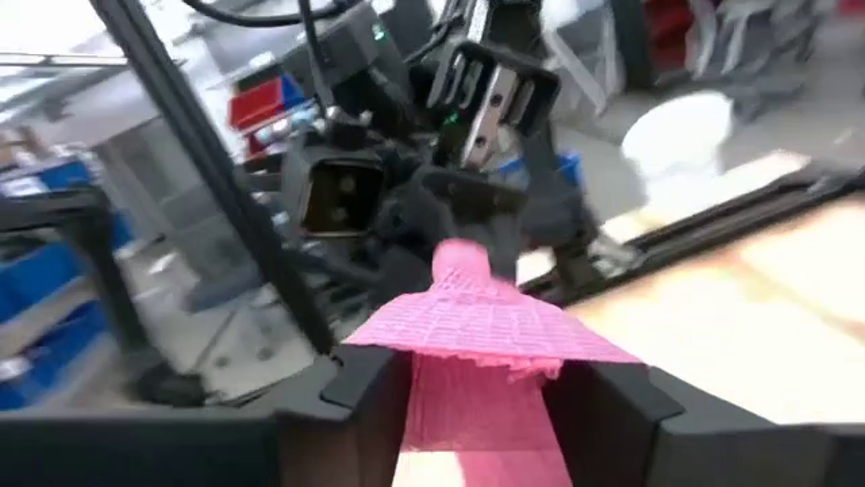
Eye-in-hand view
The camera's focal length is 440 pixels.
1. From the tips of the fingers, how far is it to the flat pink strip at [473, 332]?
That's about 2.2 centimeters.
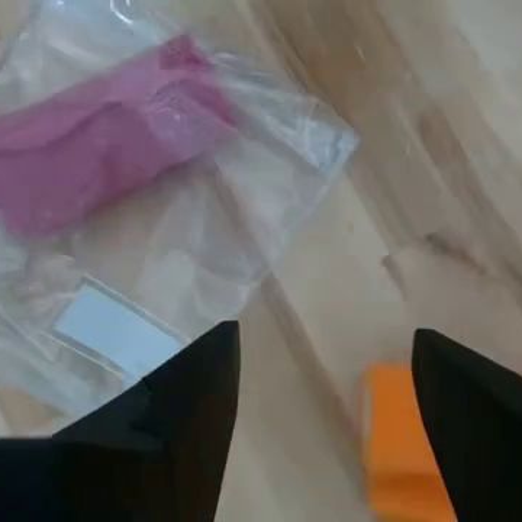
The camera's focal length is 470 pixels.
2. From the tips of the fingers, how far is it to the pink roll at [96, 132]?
That's about 16.6 centimeters.
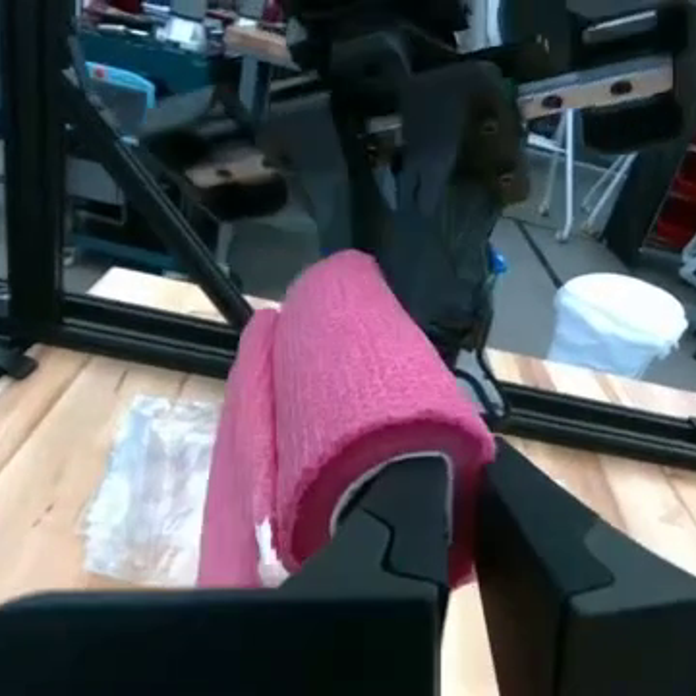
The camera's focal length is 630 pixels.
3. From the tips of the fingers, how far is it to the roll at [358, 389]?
That's about 2.3 centimeters.
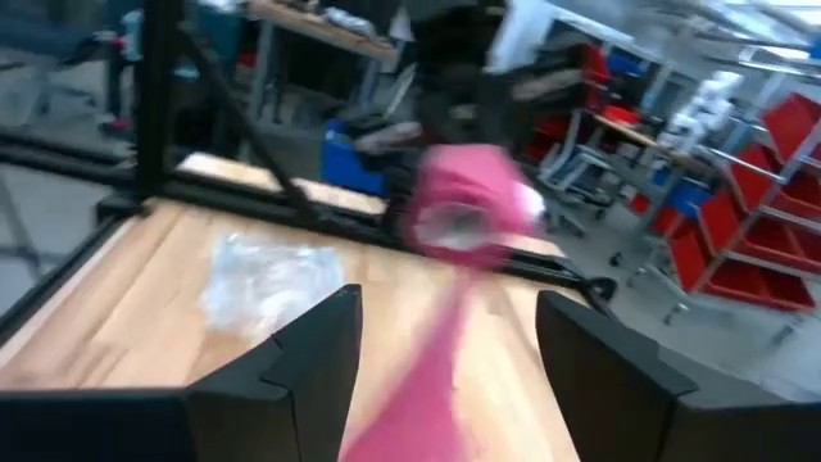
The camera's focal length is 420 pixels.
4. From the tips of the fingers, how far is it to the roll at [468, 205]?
That's about 7.2 centimeters.
